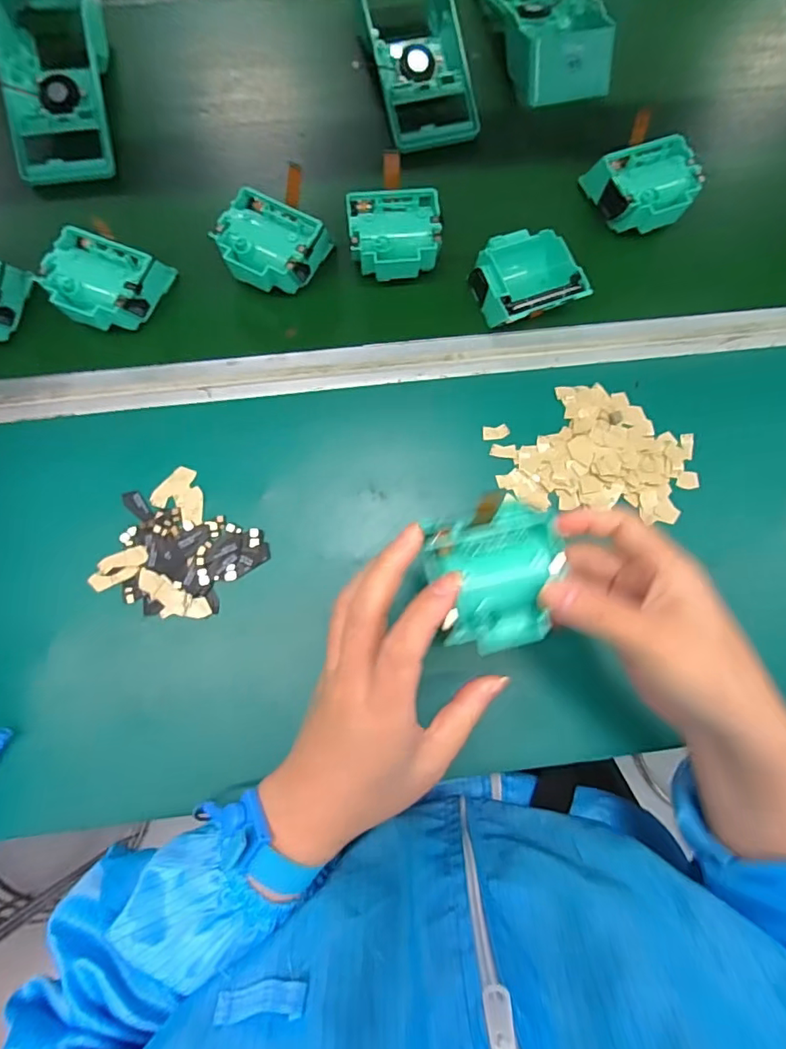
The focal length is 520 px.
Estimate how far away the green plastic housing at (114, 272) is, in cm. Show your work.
Opposite edges: (41, 260), (158, 306)
Real span ≈ 10.1 cm
Span in pixels = sqrt((158 - 41)^2 + (306 - 260)^2) = 126 px
Depth = focal length * real span / span in pixels = 520 * 10.1 / 126 = 41.7 cm
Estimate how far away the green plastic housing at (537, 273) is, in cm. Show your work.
Opposite edges: (471, 292), (572, 255)
Real span ≈ 8.8 cm
Span in pixels = sqrt((572 - 471)^2 + (292 - 255)^2) = 108 px
Depth = focal length * real span / span in pixels = 520 * 8.8 / 108 = 42.4 cm
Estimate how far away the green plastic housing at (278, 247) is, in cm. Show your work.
Opposite edges: (217, 220), (319, 269)
Real span ≈ 9.2 cm
Span in pixels = sqrt((319 - 217)^2 + (269 - 220)^2) = 113 px
Depth = focal length * real span / span in pixels = 520 * 9.2 / 113 = 42.3 cm
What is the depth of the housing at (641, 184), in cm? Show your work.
Opposite edges: (594, 206), (701, 165)
Real span ≈ 9.8 cm
Span in pixels = sqrt((701 - 594)^2 + (206 - 165)^2) = 115 px
Depth = focal length * real span / span in pixels = 520 * 9.8 / 115 = 44.3 cm
